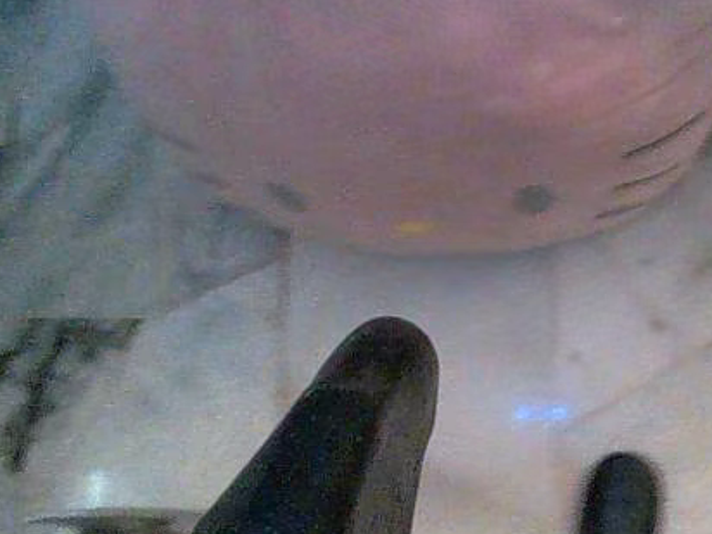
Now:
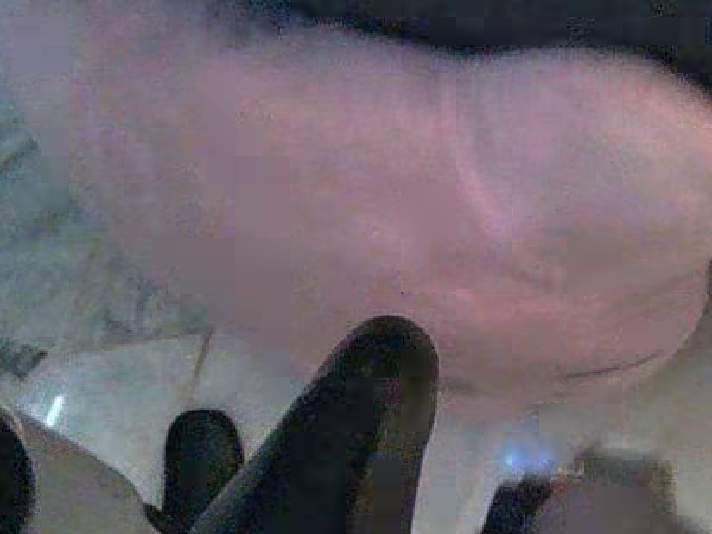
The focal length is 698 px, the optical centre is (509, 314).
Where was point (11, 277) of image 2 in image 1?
[88, 262]
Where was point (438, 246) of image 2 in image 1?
[526, 21]
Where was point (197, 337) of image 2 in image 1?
[276, 267]
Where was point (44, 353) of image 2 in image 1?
[138, 320]
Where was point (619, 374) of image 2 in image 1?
[677, 151]
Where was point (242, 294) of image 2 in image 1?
[347, 149]
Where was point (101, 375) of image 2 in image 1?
[196, 325]
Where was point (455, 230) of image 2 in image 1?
[539, 0]
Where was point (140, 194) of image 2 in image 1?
[250, 67]
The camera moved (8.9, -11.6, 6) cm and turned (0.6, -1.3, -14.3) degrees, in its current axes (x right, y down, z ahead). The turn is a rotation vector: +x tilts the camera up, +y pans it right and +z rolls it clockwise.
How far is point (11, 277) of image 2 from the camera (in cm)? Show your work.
Same point in image 1: (88, 262)
Lens distortion: small
Corrected for the turn = (88, 262) rotated by (-0.6, 1.3, 14.3) degrees = (134, 171)
Shift in x = 134 − 11 = 123 px
Pixels from centre = 134 − 509 = -375 px
Depth = (focal length × move right − pixels from centre × move ahead) ÷ shift = (698 × 8.9 − (-375) × 6) ÷ 123 = (6212.2 − (-2250)) ÷ 123 = 8462.2 ÷ 123 = 68.8 cm
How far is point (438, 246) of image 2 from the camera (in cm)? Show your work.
Same point in image 1: (526, 21)
Lens distortion: small
Corrected for the turn = (526, 21) rotated by (-0.6, 1.3, 14.3) degrees = (612, 44)
Shift in y = 44 − 246 = -202 px
Pixels from centre = 44 − 314 = -270 px
Depth = (focal length × move down − pixels from centre × move ahead) ÷ shift = (698 × (-11.6) − (-270) × 6) ÷ (-202) = (-8096.8 − (-1620)) ÷ (-202) = -6476.8 ÷ (-202) = 32.1 cm
